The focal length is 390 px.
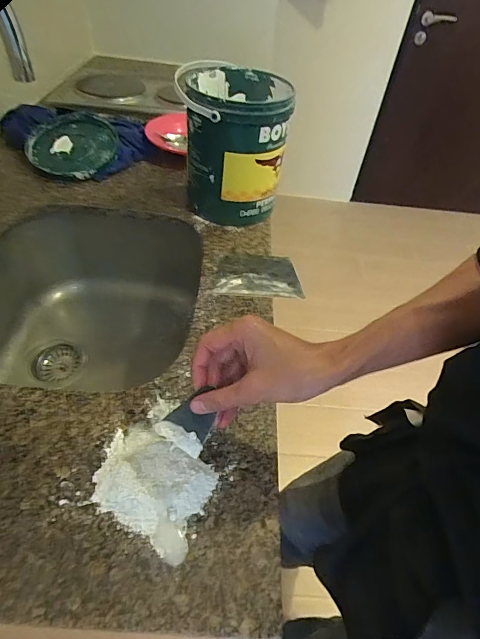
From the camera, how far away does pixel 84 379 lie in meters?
0.673

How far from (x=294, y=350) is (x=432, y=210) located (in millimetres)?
2437

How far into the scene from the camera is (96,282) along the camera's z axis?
0.776 metres

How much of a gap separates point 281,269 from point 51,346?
44.1cm

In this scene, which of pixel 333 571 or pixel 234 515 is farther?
pixel 333 571

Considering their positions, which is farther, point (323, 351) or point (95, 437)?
point (95, 437)

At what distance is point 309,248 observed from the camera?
196.0 centimetres

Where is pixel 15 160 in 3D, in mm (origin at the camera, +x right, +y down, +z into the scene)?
(-418, -296, 722)

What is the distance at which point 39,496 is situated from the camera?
1.149 ft

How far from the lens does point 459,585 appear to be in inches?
9.93

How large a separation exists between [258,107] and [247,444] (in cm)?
44.2

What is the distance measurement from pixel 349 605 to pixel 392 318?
29.4 centimetres

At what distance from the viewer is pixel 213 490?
1.213 feet

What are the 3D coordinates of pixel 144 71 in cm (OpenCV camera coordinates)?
(-26.6, -69.4, 108.4)

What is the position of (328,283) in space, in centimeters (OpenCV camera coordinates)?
(43.4, -17.6, 189.4)

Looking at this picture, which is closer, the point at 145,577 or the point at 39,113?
the point at 145,577

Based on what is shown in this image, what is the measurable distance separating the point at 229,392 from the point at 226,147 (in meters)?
0.398

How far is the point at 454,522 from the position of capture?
10.62 inches

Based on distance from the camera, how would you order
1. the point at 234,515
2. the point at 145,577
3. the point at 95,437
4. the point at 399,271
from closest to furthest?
the point at 145,577 → the point at 234,515 → the point at 95,437 → the point at 399,271

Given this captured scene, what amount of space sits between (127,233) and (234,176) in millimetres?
238

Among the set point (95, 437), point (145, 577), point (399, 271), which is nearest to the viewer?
point (145, 577)

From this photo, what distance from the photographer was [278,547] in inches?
13.48

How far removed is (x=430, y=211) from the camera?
2.369 metres
